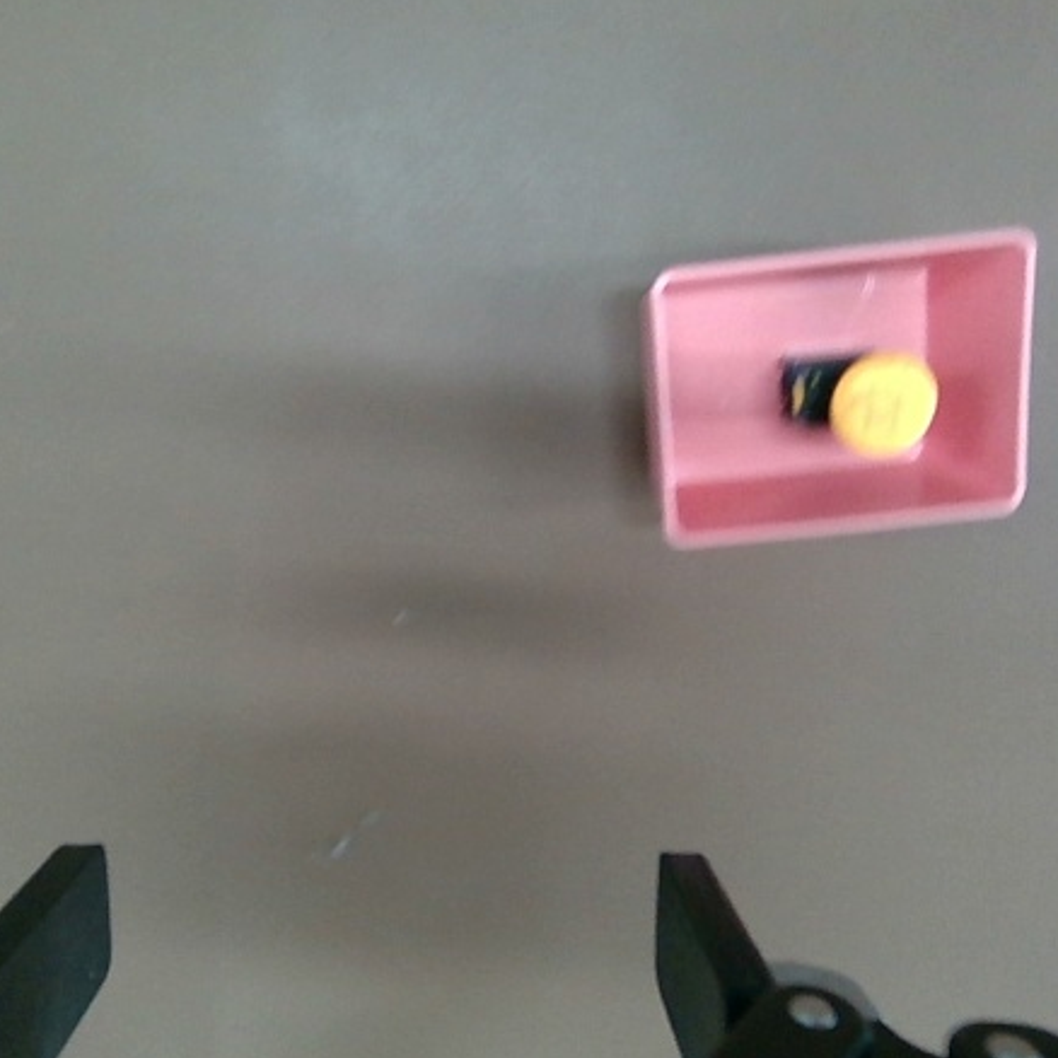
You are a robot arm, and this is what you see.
Query: checking depth order, the pink tray at (745, 477) or the yellow button at (885, 397) nearer the camera? Reply in plain English.
Result: The yellow button is nearer.
Query: How much is the width of the yellow button at (885, 397)? Reply in plain English.
Result: Something like 0.041 metres.
